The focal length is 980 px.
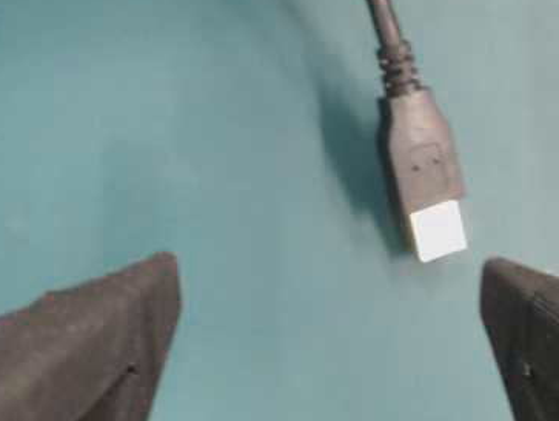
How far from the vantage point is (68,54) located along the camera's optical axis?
0.757ft

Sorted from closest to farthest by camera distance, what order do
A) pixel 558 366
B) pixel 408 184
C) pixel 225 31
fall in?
pixel 558 366, pixel 408 184, pixel 225 31

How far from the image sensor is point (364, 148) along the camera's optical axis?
0.24 m

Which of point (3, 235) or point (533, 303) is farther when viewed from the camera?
point (3, 235)

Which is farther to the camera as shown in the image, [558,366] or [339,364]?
[339,364]

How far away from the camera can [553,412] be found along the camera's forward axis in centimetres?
13.7

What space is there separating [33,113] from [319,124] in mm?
67

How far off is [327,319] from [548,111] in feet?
0.25

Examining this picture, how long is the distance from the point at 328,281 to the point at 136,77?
6.6 cm

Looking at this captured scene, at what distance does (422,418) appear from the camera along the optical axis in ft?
0.78

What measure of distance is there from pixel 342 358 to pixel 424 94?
0.219 ft

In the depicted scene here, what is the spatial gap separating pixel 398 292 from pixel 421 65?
0.185ft

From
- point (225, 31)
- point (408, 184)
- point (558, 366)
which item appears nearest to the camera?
point (558, 366)

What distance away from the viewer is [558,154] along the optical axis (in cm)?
24.6

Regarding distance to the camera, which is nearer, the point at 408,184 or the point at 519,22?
the point at 408,184

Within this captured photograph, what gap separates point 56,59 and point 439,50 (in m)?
0.09

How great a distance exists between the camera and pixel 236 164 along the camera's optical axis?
23.5 centimetres

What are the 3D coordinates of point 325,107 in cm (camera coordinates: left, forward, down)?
(-1.1, 23.9, -2.5)

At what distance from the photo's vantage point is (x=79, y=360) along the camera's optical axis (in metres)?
0.11

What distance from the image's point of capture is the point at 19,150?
0.23 metres

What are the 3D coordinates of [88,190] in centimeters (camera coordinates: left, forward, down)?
(4.4, 23.0, -0.5)

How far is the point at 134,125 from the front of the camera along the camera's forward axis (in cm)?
23.2

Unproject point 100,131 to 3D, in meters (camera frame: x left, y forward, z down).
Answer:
(0.042, 0.231, -0.018)
